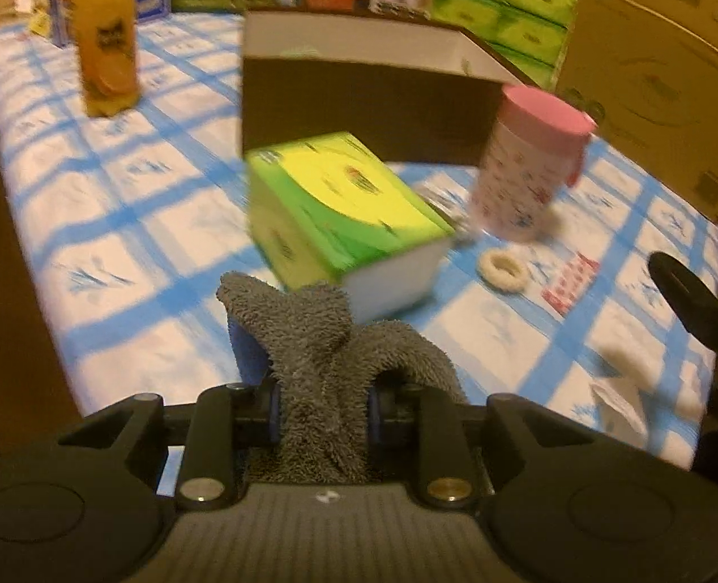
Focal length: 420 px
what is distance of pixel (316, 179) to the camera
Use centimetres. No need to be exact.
About 28 centimetres.
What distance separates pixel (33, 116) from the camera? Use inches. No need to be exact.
About 17 inches.
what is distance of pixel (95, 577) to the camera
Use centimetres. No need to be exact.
About 4 centimetres.
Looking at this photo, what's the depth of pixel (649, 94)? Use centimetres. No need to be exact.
About 54 centimetres.
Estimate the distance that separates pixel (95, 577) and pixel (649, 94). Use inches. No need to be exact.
About 32 inches.
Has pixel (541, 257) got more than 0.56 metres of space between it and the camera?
No.
